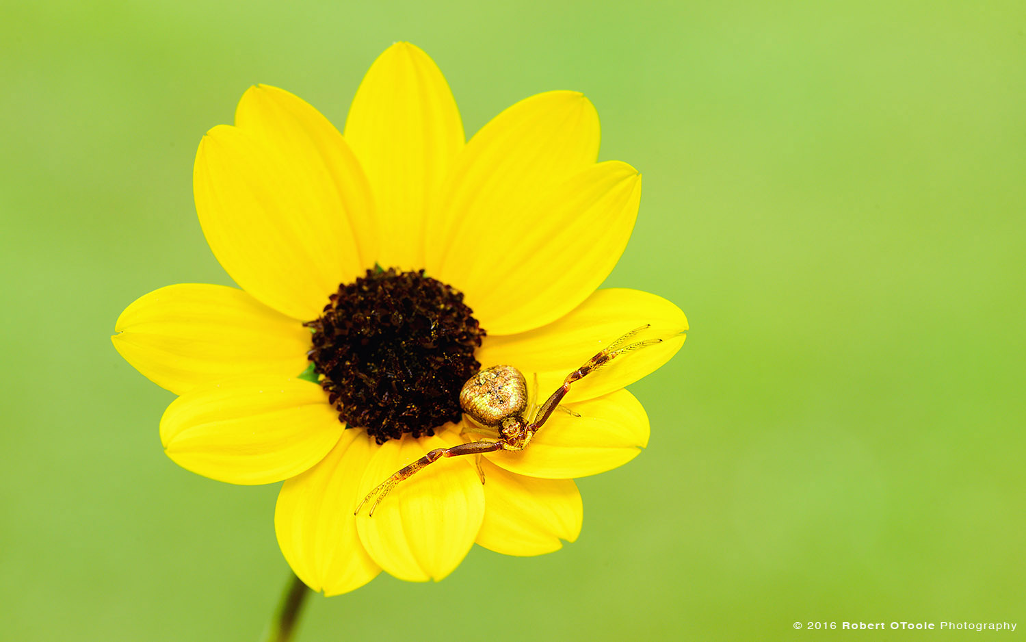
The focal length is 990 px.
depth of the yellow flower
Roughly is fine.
0.09 m
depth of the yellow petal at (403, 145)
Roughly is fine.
0.09 m
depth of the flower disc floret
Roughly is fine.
0.09 m
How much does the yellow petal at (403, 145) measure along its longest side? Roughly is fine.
0.02 m
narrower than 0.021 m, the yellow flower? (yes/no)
no
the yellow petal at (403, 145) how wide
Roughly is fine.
0.01 m
